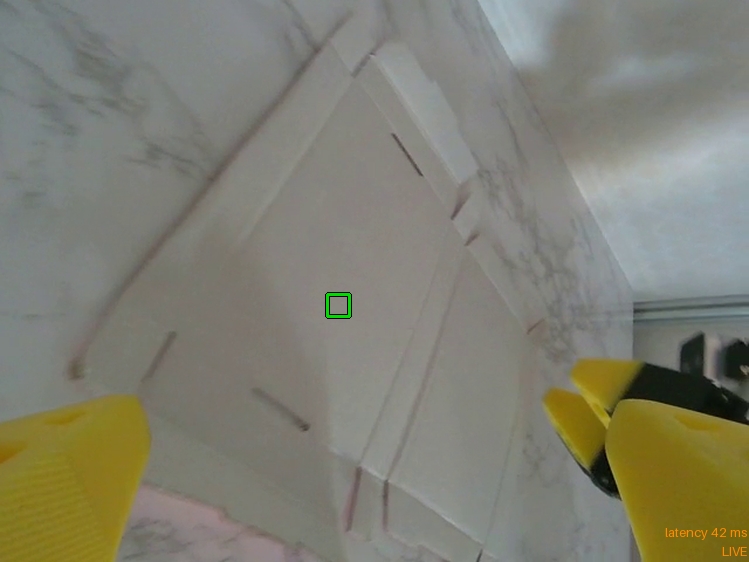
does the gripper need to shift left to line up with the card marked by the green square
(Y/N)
Y
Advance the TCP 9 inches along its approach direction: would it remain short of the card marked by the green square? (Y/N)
N
